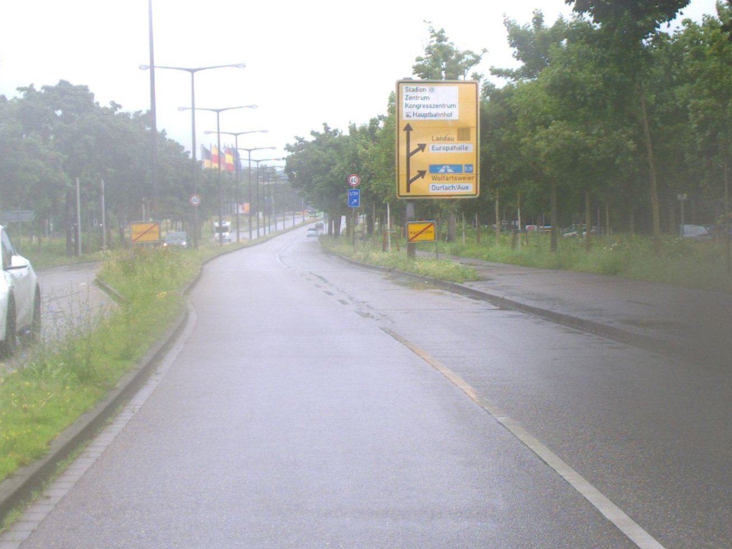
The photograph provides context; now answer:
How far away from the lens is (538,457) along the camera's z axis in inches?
506

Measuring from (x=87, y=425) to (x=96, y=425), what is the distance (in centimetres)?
8

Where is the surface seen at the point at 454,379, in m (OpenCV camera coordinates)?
(0.89, 1.04, 19.20)

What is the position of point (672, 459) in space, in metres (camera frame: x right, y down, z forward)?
(2.04, 1.22, 12.88)

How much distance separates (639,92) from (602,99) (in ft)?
3.22

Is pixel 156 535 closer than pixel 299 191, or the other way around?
pixel 156 535

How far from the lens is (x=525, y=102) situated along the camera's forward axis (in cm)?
7132

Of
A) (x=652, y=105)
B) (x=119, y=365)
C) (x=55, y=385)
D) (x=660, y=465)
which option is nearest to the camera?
(x=660, y=465)

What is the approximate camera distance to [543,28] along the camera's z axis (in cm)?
6993

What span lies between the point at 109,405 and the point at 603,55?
36.8 metres

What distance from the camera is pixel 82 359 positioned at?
15914 mm

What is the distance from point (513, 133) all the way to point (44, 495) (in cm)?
6167

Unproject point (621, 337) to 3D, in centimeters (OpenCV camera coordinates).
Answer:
(356, 86, 2689)

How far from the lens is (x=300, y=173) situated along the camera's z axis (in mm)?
69731

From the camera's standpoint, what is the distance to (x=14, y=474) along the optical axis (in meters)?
10.4

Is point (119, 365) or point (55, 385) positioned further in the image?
point (119, 365)

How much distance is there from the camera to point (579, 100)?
59678 millimetres

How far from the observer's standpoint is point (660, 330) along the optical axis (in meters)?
25.8

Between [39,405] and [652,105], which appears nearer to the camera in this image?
[39,405]

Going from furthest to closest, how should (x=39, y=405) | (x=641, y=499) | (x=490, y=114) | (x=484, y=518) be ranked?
(x=490, y=114), (x=39, y=405), (x=641, y=499), (x=484, y=518)

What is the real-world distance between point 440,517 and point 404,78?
59.6 metres

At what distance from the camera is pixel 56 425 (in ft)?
42.3

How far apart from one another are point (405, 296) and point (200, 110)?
11.3 m
